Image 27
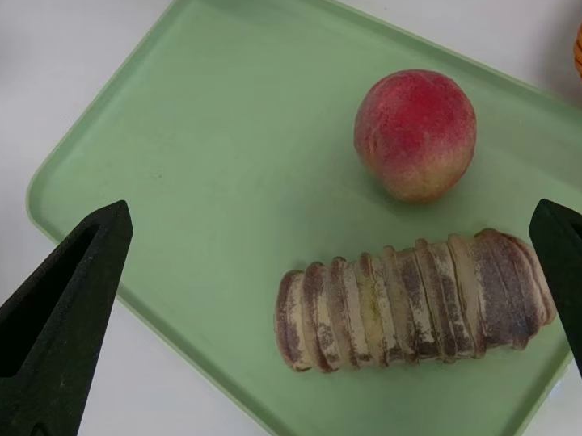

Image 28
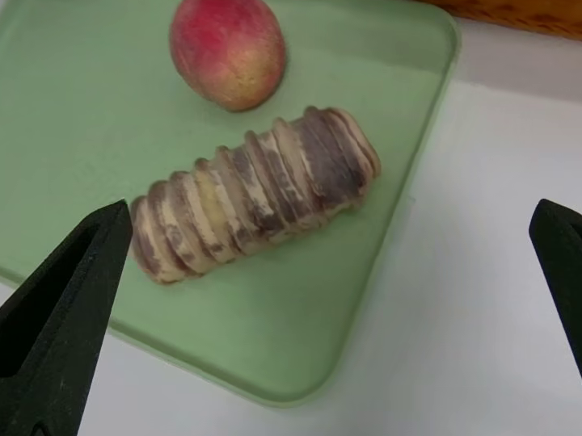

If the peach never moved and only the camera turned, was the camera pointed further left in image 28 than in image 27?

no

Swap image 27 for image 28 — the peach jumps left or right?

left

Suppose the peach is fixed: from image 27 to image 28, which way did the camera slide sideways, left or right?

right

